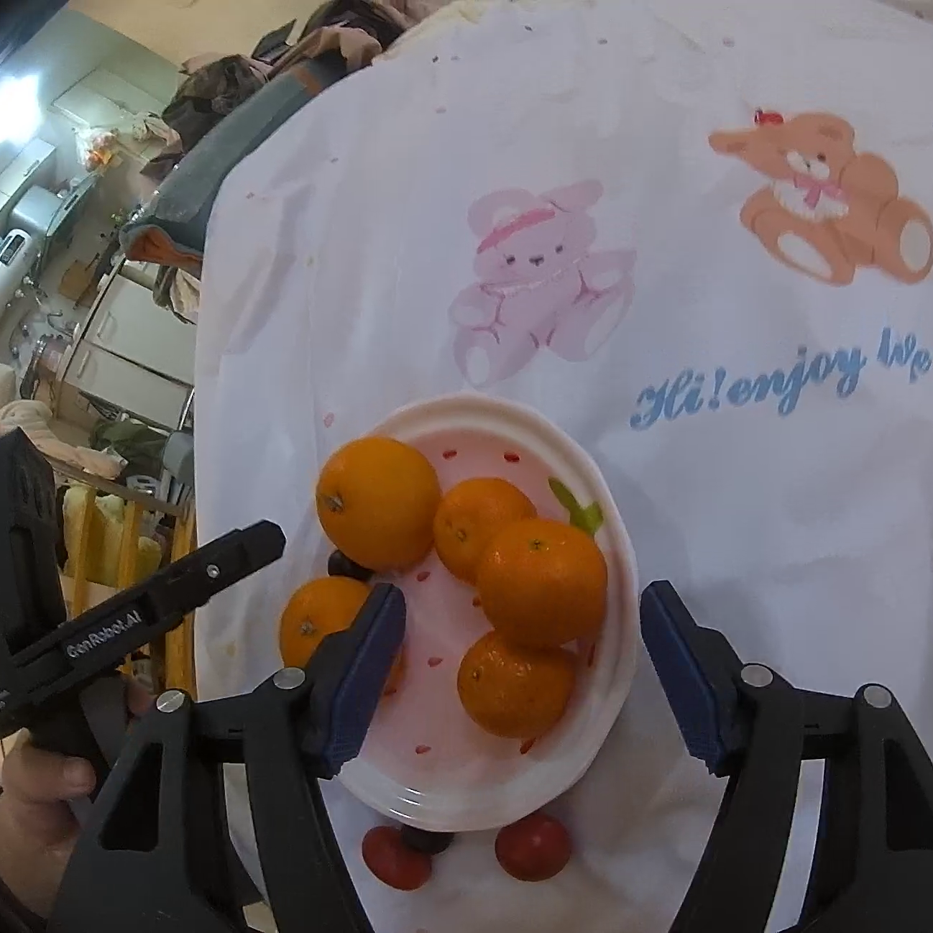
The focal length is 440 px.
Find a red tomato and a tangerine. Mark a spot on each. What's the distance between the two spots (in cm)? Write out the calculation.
Red tomato: pixel (533, 849), depth ~ 12.3 cm
Tangerine: pixel (474, 509), depth ~ 17.1 cm
Difference in the image plane ~ 13.0 cm
Depth difference = 17.1 - 12.3 = 4.8 cm
Straight-line distance = sqrt(difference in the image plane**2 + depth difference**2) = sqrt(13.0**2 + 4.8**2) = 13.9 cm
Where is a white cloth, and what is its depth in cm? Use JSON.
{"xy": [857, 581], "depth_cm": 11.2}
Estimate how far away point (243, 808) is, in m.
0.205
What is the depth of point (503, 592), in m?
0.138
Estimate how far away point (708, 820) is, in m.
0.111
